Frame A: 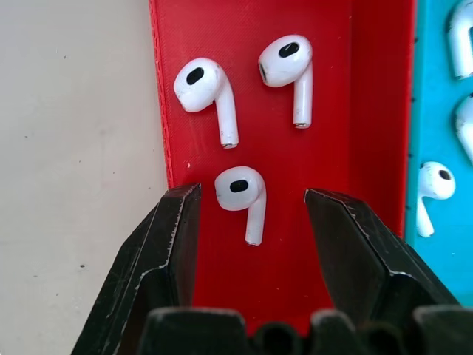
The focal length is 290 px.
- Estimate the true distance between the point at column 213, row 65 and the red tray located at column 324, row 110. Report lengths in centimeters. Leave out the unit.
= 5.0
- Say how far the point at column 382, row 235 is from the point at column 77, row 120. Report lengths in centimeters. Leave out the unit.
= 11.4
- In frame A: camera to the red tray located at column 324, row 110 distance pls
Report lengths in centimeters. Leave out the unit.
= 12.1
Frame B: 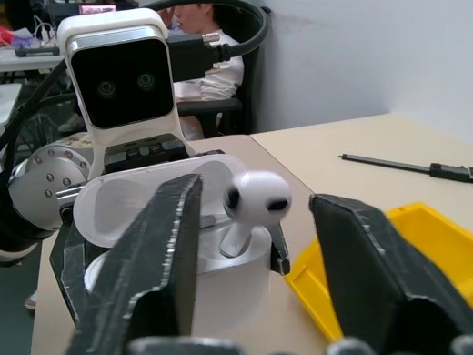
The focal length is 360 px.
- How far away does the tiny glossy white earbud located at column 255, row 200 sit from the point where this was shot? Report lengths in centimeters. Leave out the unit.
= 10.0
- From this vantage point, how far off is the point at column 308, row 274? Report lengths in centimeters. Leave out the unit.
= 33.9
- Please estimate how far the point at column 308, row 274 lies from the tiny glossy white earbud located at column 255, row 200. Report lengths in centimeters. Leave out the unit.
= 26.1
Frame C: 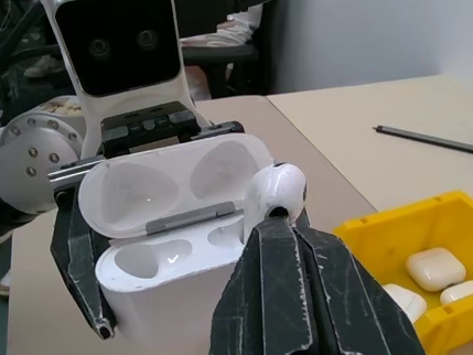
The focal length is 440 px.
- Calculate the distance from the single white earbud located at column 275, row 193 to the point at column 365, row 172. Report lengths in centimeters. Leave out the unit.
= 47.5
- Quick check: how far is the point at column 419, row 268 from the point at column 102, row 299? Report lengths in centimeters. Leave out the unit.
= 34.6
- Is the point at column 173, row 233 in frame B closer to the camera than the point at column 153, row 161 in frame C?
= yes
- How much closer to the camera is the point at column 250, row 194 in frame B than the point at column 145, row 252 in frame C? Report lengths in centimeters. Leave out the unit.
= 2.1
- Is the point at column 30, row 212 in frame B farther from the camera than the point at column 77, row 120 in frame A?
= yes
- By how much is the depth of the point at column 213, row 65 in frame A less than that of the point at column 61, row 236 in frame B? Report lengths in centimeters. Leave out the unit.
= 2.7
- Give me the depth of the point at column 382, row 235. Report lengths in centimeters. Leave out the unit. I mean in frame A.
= 6.8
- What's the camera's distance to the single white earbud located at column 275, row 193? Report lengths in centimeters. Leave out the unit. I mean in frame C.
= 11.3
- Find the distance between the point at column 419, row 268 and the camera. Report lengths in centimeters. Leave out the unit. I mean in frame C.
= 38.9
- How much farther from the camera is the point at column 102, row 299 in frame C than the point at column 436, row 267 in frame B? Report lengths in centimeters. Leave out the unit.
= 5.0
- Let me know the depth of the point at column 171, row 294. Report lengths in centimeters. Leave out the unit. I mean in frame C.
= 11.3
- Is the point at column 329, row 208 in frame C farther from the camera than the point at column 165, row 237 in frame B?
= yes
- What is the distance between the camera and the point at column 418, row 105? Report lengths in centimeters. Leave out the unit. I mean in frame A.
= 9.5
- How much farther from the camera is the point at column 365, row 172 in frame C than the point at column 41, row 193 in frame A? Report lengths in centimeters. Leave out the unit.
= 44.3
